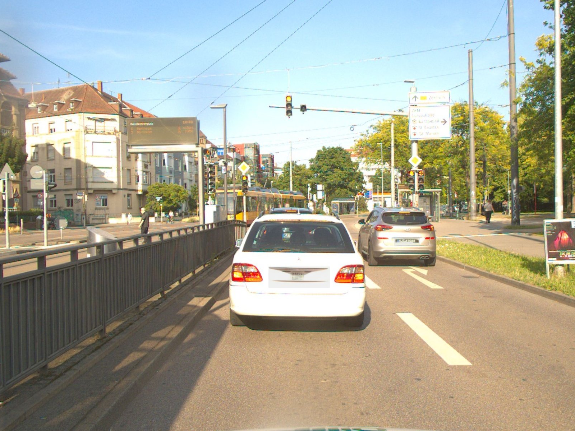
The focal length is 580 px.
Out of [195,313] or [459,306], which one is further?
[459,306]

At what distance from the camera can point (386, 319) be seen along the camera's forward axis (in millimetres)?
8094

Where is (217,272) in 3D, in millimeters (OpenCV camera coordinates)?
(-1610, 1240, 13427)

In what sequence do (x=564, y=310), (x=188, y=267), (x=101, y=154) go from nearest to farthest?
(x=564, y=310)
(x=188, y=267)
(x=101, y=154)

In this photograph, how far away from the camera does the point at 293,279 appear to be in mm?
6949

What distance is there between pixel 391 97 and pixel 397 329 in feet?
59.4

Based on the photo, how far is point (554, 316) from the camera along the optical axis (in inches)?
334

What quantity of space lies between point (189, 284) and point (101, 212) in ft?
243

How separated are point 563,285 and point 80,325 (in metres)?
8.70

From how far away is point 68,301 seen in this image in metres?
5.20

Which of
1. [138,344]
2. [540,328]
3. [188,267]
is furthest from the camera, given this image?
[188,267]

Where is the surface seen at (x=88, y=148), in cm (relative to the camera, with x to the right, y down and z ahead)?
(-2664, -865, 7897)

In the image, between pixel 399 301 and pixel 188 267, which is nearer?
pixel 399 301

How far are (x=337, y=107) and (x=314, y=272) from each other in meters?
18.3

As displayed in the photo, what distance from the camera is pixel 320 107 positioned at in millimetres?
24712

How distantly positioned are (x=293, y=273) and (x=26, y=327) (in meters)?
3.25

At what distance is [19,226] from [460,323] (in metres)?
53.0

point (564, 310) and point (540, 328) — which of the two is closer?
point (540, 328)

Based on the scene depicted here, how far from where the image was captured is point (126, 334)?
637 centimetres

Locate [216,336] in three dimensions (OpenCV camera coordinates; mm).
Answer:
(-843, 1376, 6968)

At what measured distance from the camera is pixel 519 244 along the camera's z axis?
20.6 metres

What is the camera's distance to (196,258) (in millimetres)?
12056

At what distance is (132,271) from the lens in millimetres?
7177
